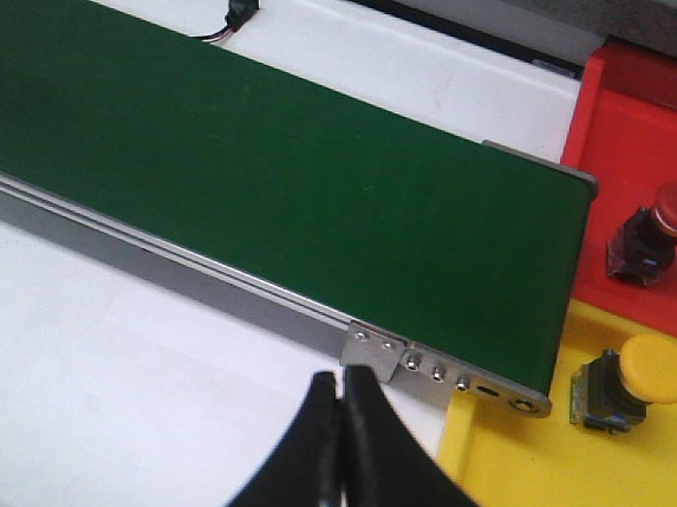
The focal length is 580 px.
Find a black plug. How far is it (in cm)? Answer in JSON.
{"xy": [236, 21], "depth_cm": 50.7}
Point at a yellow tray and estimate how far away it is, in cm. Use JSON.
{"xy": [574, 488], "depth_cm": 34.7}
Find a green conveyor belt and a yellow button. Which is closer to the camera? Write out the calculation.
Green conveyor belt: pixel (441, 239), depth ~ 34.5 cm
Yellow button: pixel (656, 370), depth ~ 30.7 cm
Depths: 30.7 < 34.5
Closer: yellow button
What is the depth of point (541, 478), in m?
0.348
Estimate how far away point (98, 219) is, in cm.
33.6
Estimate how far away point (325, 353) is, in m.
0.377
